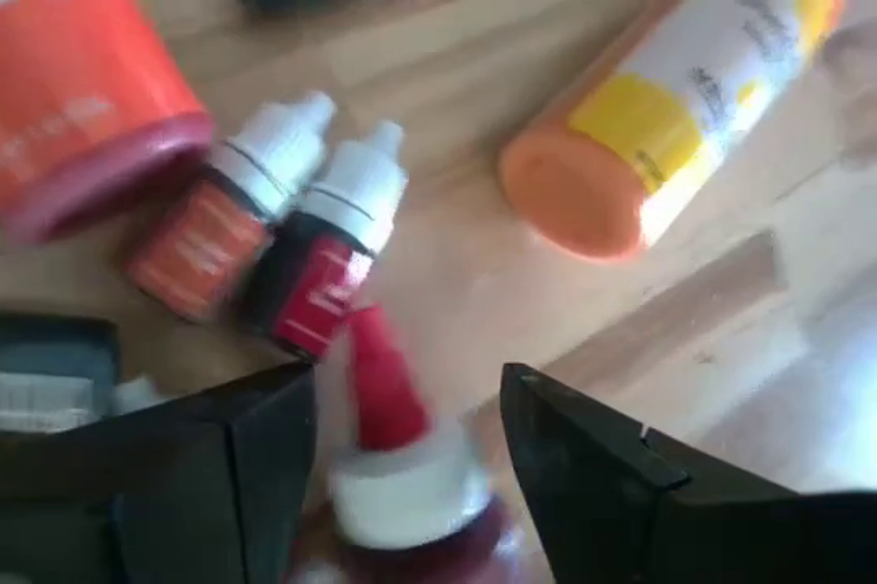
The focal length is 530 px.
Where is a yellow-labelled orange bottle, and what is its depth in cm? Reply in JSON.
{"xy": [666, 112], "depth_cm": 9.1}
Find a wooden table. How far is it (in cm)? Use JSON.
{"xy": [457, 292], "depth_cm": 11.7}
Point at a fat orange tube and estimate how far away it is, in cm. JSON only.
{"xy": [593, 179], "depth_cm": 9.7}
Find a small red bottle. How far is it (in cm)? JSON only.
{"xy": [390, 446], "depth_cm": 9.2}
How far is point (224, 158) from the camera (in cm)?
8.4
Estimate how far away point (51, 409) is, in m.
0.077
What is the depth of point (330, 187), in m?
0.092
